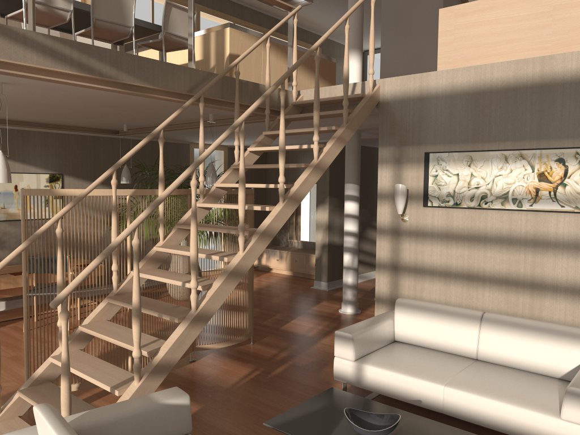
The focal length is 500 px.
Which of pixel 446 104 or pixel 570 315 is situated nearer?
pixel 570 315

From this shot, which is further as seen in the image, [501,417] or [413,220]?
[413,220]

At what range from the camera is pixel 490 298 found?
13.7 feet

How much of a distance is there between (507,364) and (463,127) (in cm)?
194

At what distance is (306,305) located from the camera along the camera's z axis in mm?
7074

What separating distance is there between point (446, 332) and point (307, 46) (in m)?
8.54

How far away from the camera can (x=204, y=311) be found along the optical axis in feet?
10.6

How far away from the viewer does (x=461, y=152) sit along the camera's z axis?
4.27m

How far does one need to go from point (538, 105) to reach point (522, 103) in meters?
0.12

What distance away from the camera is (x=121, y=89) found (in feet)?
12.7

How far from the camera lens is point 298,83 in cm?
709

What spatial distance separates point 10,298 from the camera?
6621mm

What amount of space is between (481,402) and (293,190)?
195 cm

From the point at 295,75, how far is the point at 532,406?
12.3ft

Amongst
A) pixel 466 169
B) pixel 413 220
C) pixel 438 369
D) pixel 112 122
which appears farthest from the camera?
pixel 112 122

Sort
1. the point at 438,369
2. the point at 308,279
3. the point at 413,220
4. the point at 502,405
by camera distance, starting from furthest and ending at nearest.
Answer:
the point at 308,279 → the point at 413,220 → the point at 438,369 → the point at 502,405

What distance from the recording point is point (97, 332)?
11.2ft

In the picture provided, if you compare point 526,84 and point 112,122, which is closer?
point 526,84

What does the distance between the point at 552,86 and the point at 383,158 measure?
5.00 feet

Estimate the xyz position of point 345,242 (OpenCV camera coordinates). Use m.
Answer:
(0.73, 0.32, 6.62)

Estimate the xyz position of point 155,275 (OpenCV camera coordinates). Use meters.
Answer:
(-0.99, 0.43, 3.69)

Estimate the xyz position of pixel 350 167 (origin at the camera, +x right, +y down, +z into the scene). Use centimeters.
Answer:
(79, -64, 652)

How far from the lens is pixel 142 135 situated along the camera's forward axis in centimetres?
758
